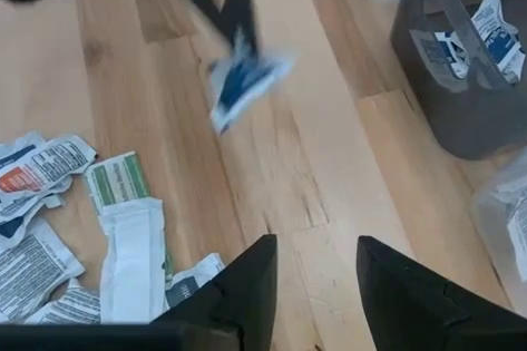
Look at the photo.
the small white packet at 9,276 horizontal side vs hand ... Left
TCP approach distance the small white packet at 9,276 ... 0.07 m
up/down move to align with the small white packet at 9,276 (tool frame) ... Down by 0.06 m
